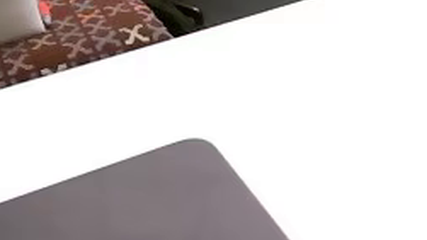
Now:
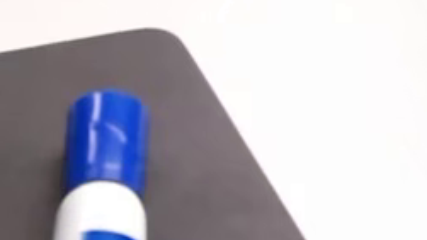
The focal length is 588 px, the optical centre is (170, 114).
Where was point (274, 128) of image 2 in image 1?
[290, 203]
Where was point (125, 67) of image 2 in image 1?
[171, 172]
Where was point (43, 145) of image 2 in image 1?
[120, 239]
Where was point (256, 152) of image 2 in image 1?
[277, 223]
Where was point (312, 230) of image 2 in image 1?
out of view
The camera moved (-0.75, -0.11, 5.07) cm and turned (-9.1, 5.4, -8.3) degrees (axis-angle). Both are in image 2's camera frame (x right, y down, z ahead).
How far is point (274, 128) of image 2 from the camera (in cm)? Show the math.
In image 1: (290, 203)
Lens distortion: small
Without the rotation = (290, 203) rotated by (9.1, -5.4, 8.3) degrees = (225, 121)
Shift in x = 225 - 274 = -49 px
Pixels from centre = 225 - 170 = 55 px
Depth = (focal length · move right - pixels from centre · move ahead) / shift = (588 · (-0.75) - 55 · 5.07) / (-49) = (-441 - 278.85) / (-49) = -719.85 / (-49) = 14.7 cm
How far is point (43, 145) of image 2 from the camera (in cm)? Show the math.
In image 1: (120, 239)
Lens distortion: small
Without the rotation = (120, 239) rotated by (9.1, -5.4, 8.3) degrees = (54, 133)
Shift in y = 133 - 145 = -12 px
Pixels from centre = 133 - 114 = 19 px
Depth = (focal length · move down - pixels from centre · move ahead) / shift = (588 · (-0.11) - 19 · 5.07) / (-12) = (-64.68 - 96.33) / (-12) = -161.01 / (-12) = 13.4 cm
